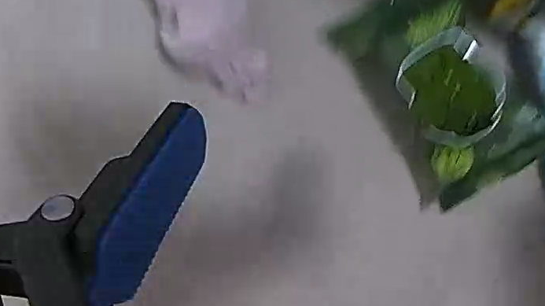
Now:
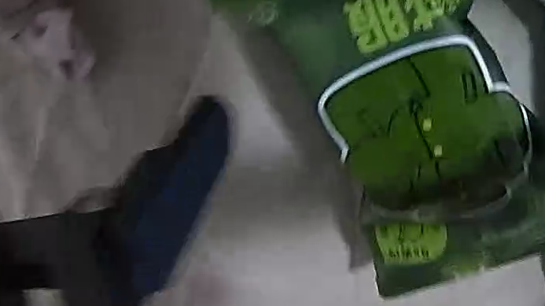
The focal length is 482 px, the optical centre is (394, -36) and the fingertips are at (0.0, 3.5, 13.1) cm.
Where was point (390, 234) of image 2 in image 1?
[441, 159]
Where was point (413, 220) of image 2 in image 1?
[454, 145]
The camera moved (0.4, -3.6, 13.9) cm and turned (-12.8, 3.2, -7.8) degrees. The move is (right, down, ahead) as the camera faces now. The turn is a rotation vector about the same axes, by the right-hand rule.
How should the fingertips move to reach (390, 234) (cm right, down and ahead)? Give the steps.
In image 1: (441, 159)
Lens distortion: too large to triangulate
Estimated depth ≈ 11.7 cm
Right of the camera ≈ -0.1 cm
Down from the camera ≈ 7.4 cm
From the fingertips = (right, down, depth) − fingertips = (-0.1, 7.4, 11.7) − (0.0, 3.5, 13.1) = (-0.1, 3.9, -1.4) cm
Is that point where the fingertips would close? no
